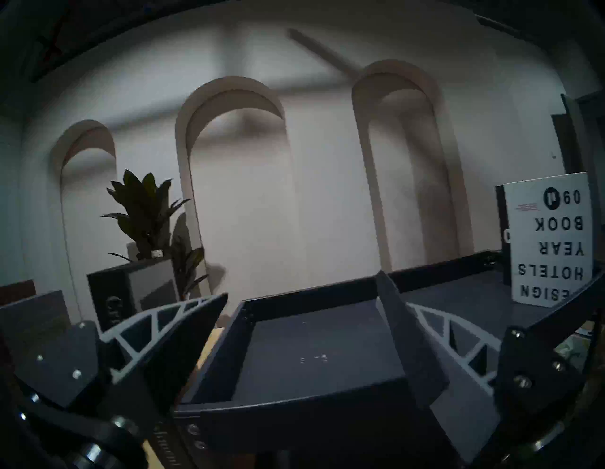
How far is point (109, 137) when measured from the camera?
1.668 m

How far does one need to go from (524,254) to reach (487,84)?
7.457 ft

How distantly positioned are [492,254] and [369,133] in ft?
4.988

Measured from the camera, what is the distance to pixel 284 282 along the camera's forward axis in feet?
5.827

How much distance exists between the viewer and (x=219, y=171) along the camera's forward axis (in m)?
1.741

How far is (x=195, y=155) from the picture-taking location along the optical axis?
5.674 ft

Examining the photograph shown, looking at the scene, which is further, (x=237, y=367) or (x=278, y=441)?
(x=237, y=367)

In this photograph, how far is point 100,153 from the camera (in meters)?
1.668

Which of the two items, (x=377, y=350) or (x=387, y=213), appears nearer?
(x=377, y=350)

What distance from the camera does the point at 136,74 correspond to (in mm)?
1498

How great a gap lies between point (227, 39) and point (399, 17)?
1.460m

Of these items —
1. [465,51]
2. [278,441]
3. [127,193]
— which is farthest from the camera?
[465,51]

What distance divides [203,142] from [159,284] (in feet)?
5.701

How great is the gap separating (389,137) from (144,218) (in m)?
1.861

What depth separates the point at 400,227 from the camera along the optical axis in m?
1.817

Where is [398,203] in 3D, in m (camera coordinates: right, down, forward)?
(0.800, -0.258, 1.814)

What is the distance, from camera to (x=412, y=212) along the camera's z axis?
1.819 m

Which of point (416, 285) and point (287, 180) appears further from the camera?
point (287, 180)

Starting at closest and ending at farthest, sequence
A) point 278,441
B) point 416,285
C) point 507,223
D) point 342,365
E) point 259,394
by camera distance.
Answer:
point 278,441 → point 259,394 → point 342,365 → point 507,223 → point 416,285

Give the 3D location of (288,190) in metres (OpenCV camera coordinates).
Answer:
(-0.081, -0.351, 1.761)

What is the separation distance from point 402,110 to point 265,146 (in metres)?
1.186

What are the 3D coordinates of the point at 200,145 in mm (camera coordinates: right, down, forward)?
(-769, -710, 1729)

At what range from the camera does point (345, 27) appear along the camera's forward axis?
5.154 ft
